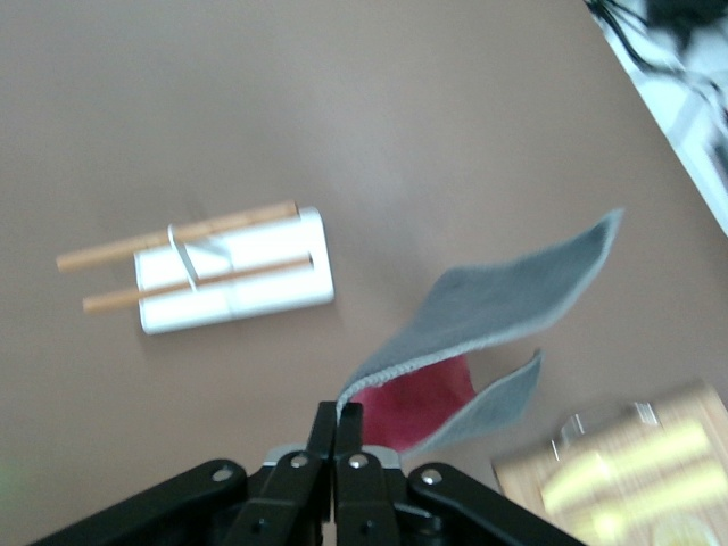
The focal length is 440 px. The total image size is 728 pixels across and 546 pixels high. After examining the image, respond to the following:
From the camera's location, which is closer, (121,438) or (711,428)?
(711,428)

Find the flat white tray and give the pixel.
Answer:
[233, 284]

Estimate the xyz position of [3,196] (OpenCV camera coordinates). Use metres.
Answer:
(-0.488, -0.110, 0.587)

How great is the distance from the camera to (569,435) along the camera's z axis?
466 millimetres

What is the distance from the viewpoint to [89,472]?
52.4cm

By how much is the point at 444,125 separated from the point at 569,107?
0.482 ft

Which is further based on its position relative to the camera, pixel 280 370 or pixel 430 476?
pixel 280 370

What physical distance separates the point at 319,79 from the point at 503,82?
0.23 metres

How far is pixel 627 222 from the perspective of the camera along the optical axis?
0.49 meters

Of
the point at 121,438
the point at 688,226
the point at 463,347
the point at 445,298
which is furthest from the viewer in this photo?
the point at 121,438

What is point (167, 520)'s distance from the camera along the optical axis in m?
0.10

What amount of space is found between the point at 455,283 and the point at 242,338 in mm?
333

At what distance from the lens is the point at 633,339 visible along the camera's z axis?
47.5 cm

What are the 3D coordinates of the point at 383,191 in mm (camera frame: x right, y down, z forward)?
(19, -103, 527)

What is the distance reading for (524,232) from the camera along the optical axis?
0.50 m

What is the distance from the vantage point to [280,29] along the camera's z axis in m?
0.57

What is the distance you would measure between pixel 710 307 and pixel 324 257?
426mm

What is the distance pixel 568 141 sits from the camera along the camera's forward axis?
51.0cm
